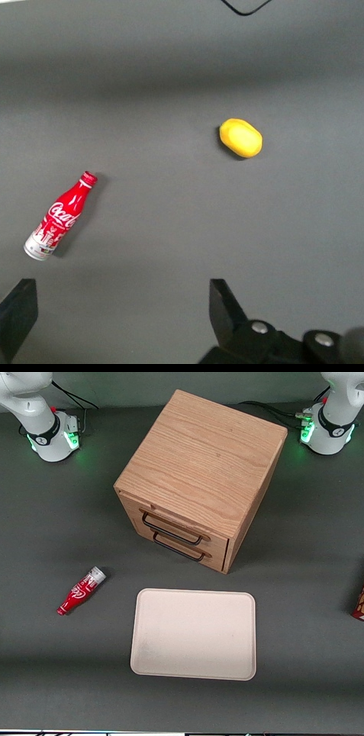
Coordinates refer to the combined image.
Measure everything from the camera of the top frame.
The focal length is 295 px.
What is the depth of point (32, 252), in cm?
55.2
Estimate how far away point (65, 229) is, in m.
0.56
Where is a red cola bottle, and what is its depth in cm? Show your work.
Position in the image: (60, 217)
Opposite edges: (31, 257), (92, 174)
Apparent size = sqrt((92 - 31)^2 + (257 - 174)^2) = 103 px
Actual size: about 19.6 cm
Depth = focal length * actual size / apparent size = 295 * 19.6 / 103 = 56.1 cm
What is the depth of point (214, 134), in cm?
55.9
